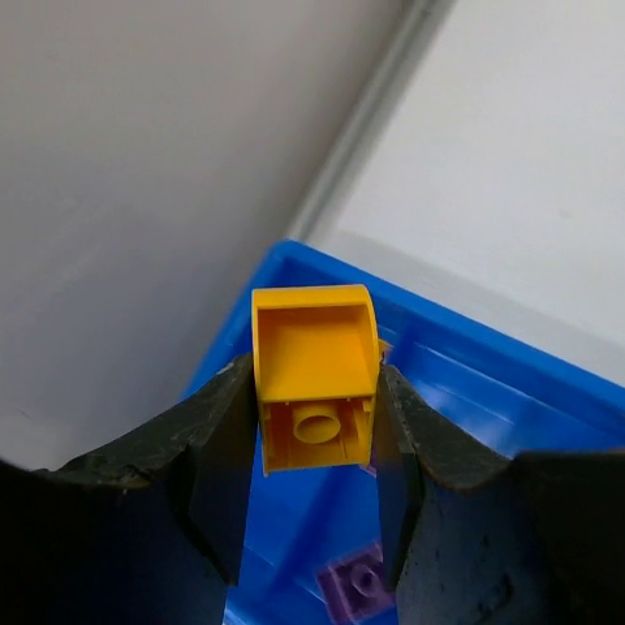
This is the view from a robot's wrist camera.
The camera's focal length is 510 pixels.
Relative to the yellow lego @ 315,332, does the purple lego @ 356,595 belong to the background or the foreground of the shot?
The background
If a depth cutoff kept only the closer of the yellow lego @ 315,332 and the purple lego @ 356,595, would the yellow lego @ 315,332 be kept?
Yes
